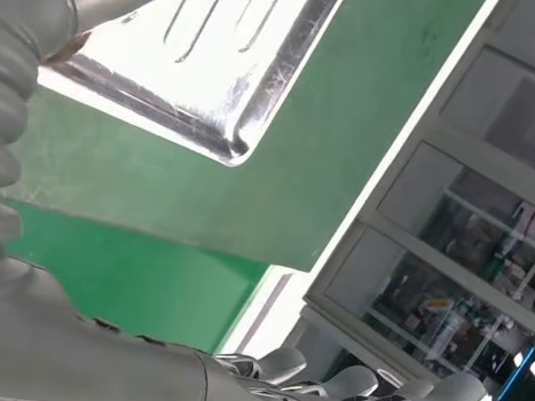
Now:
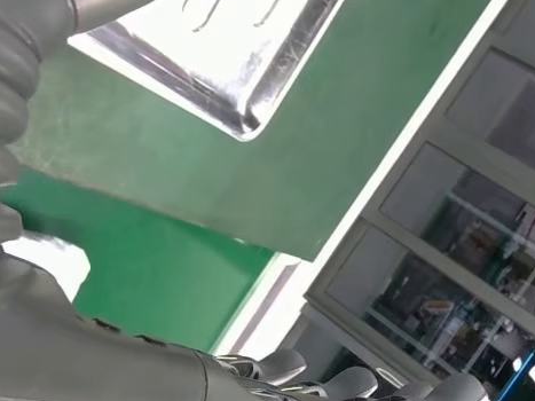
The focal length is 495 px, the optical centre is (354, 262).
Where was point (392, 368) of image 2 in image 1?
[392, 368]
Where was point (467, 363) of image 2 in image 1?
[469, 360]
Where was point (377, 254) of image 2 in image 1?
[375, 255]
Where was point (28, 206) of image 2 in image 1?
hidden
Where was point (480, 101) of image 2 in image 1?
[475, 98]
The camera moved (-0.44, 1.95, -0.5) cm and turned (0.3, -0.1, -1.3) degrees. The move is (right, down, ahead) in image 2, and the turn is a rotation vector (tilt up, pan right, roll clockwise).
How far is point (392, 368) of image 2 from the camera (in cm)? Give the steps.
Same point in image 1: (392, 368)
Lens distortion: small
With the camera's turn undone = (392, 368) rotated by (-0.3, 0.1, 1.3) degrees = (390, 372)
Shift in y = 372 − 368 = 4 px, too small to triangulate
Depth by eye ≈ 268.3 cm
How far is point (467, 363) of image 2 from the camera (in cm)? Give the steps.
Same point in image 1: (469, 360)
Lens distortion: small
With the camera's turn undone = (469, 360) rotated by (-0.3, 0.1, 1.3) degrees = (468, 365)
Shift in y = 365 − 363 = 2 px, too small to triangulate
Depth by eye ≈ 270.9 cm
